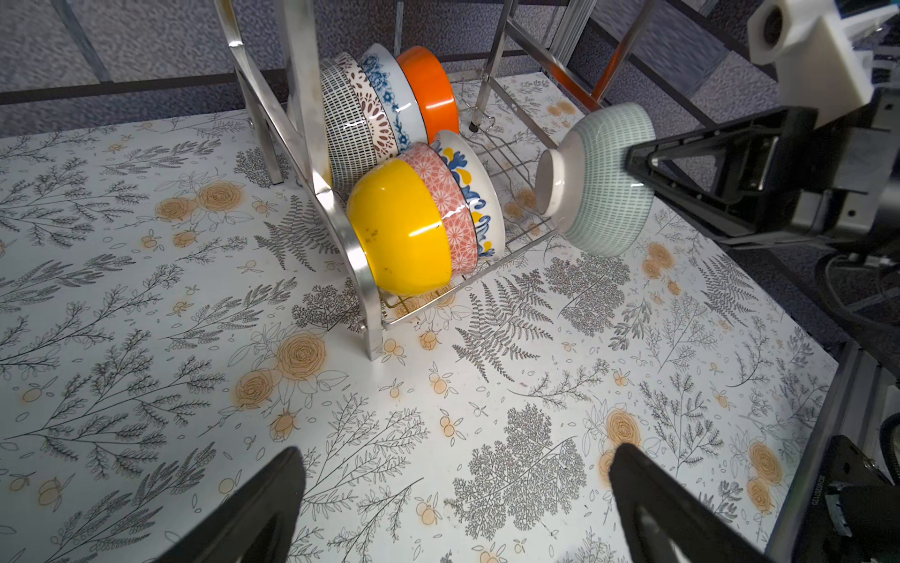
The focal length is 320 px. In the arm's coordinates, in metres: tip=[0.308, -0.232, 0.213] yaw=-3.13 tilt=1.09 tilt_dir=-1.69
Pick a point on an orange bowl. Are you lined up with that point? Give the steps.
Orange bowl: pixel (426, 77)
Going straight down, the gripper lands at: (393, 494)
Gap right in the picture ≈ -0.016 m (measured in the arm's xy plane; from this camera angle, the point appears right of the landing spot)
Gap up in the picture ≈ 0.304 m
Picture right, in the arm's axes = (cos(yaw), sin(yaw)) = (cos(-3.13), sin(-3.13)) = (-1.000, -0.012)
Picture up, in the arm's axes = (-sin(yaw), cos(yaw)) = (0.012, -1.000)
Move = gap right · picture right + gap up · picture up = -0.016 · (-1.000, -0.012) + 0.304 · (0.012, -1.000) = (0.020, -0.304) m
Goal = tip + move = (0.308, -0.232) + (0.020, -0.304) = (0.328, -0.536) m
Distance to move = √(0.020² + (-0.304)²) = 0.305 m
Lined up (within 0.02 m)? 0.305 ≥ 0.02, so no
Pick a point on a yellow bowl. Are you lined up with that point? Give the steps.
Yellow bowl: pixel (392, 209)
Going straight down, the gripper lands at: (393, 494)
Gap right in the picture ≈ -0.030 m
Gap up in the picture ≈ 0.153 m
Picture right, in the arm's axes = (cos(yaw), sin(yaw)) = (cos(-3.13), sin(-3.13)) = (-1.000, -0.012)
Picture up, in the arm's axes = (-sin(yaw), cos(yaw)) = (0.012, -1.000)
Move = gap right · picture right + gap up · picture up = -0.030 · (-1.000, -0.012) + 0.153 · (0.012, -1.000) = (0.032, -0.153) m
Goal = tip + move = (0.308, -0.232) + (0.032, -0.153) = (0.340, -0.385) m
Distance to move = √(0.032² + (-0.153)²) = 0.156 m
Lined up (within 0.02 m)? 0.156 ≥ 0.02, so no
